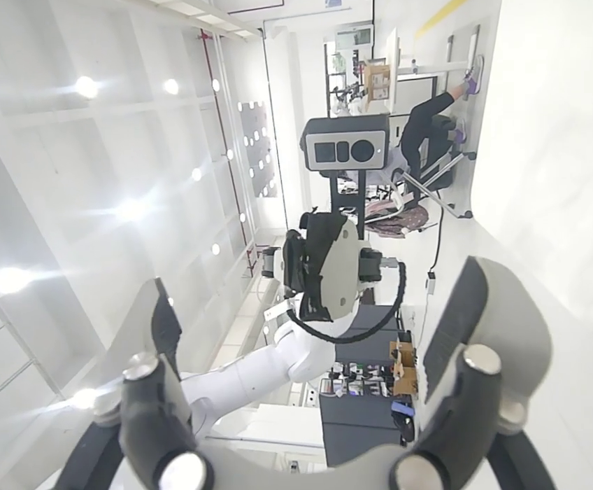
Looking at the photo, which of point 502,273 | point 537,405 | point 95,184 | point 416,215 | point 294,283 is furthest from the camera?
point 95,184

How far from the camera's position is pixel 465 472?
0.202 feet

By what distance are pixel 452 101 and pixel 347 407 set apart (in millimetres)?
3804

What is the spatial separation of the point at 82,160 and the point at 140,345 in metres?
5.200

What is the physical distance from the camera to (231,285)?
7410mm

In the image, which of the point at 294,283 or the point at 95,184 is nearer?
the point at 294,283

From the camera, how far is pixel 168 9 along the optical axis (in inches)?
232.88

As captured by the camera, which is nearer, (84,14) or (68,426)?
(68,426)

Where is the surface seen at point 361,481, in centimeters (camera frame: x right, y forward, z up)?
(1.3, 5.8, -4.7)

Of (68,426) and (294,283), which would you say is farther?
(68,426)

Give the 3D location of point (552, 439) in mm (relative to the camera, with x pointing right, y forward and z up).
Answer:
(1116, 1277, -847)

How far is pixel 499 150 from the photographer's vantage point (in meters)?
0.477

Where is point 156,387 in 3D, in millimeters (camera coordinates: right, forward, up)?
(-39, 86, -40)

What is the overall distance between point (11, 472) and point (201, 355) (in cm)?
309.5

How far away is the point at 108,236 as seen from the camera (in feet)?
14.870

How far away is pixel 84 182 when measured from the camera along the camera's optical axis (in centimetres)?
430.4

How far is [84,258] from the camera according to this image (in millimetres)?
4137

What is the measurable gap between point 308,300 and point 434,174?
2.395 metres

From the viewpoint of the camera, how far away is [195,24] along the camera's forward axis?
21.469 ft

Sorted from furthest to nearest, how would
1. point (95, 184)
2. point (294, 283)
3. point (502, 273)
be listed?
point (95, 184) → point (294, 283) → point (502, 273)

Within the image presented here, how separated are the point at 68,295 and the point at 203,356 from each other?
117.60 inches

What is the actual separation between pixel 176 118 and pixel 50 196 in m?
2.988

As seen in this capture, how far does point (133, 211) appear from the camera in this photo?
16.180 ft
